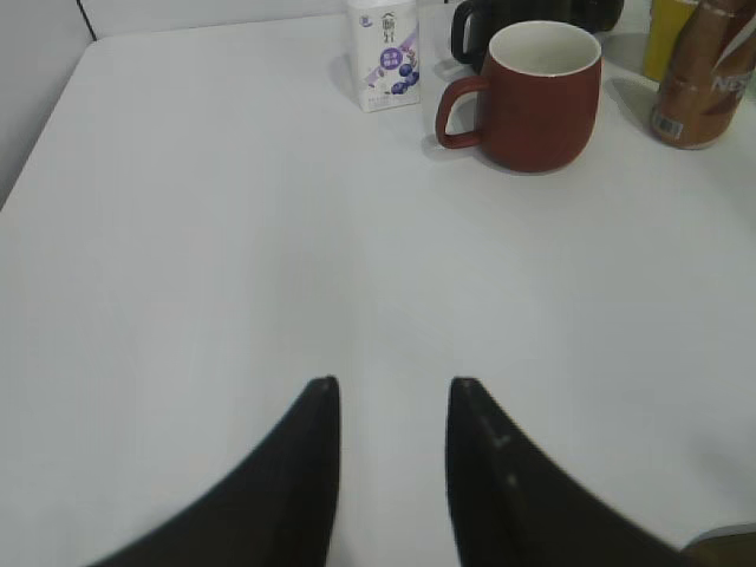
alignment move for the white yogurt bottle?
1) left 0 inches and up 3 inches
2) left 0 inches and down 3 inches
1
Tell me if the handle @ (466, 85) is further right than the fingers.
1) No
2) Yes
2
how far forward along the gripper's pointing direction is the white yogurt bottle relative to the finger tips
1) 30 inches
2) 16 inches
2
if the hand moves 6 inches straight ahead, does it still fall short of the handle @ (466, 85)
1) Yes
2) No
1
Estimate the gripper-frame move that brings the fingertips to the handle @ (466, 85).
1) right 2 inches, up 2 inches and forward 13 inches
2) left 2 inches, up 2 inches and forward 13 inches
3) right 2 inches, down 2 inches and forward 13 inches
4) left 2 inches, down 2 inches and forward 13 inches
1
